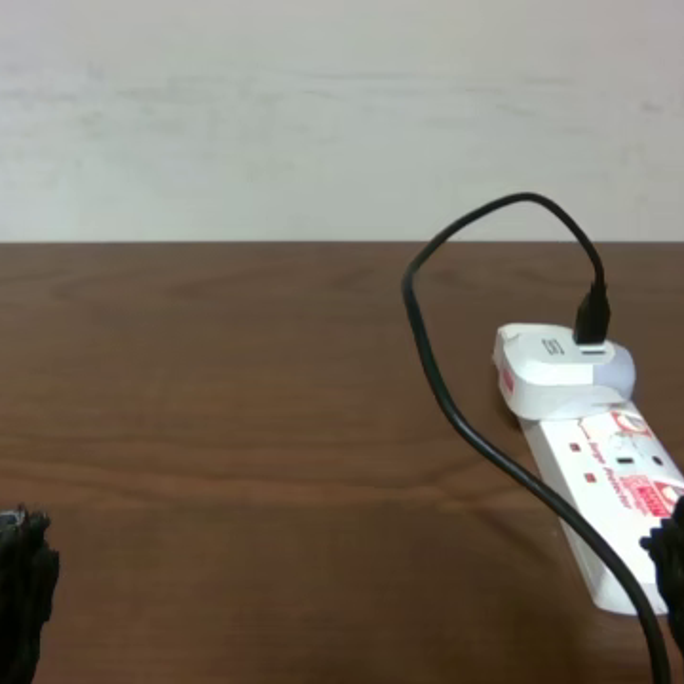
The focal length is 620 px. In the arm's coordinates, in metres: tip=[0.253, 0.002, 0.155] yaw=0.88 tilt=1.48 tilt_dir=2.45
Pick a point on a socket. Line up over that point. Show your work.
Socket: at (610, 455)
Spot straight below the gripper: below the image
Gap right in the image ≈ 0.135 m
Gap up in the image ≈ 0.177 m
Image right, in the arm's axes = (cos(yaw), sin(yaw)) = (cos(0.88), sin(0.88)) = (0.637, 0.771)
Image up, in the arm's axes = (-sin(yaw), cos(yaw)) = (-0.771, 0.637)
Move = gap right × image right + gap up × image up = 0.135 × (0.637, 0.771) + 0.177 × (-0.771, 0.637) = (-0.050, 0.217) m
New position = tip + move = (0.253, 0.002) + (-0.050, 0.217) = (0.203, 0.219) m
Distance to move = √((-0.050)² + 0.217²) = 0.223 m
Lined up before moving (within 0.02 m)? 0.223 ≥ 0.02, so no
